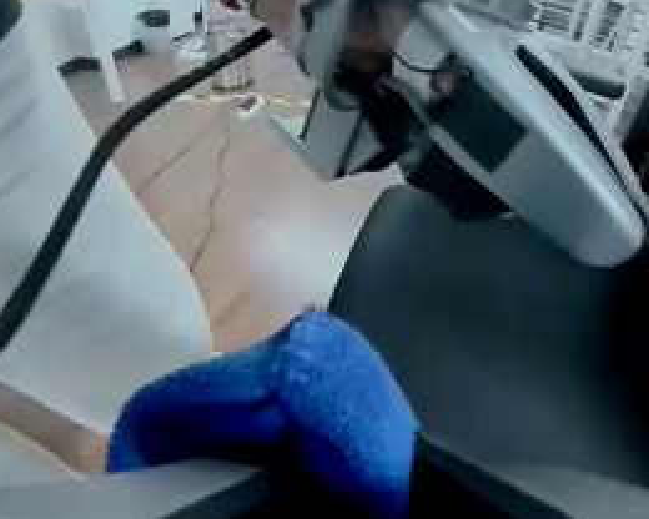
### Which is further off, point (136, 56) or point (255, 260)?
point (136, 56)

### Guess how far point (198, 233) is from the lens.
120.3 centimetres

### What distance separates point (126, 73) from the camera?
223.1 centimetres

### Between point (248, 243) and point (630, 130), what's closest to the camera?
point (630, 130)

### depth of point (248, 270)
108.9 centimetres

### Give me the direct distance from point (248, 270) to point (255, 260).
4.3 centimetres

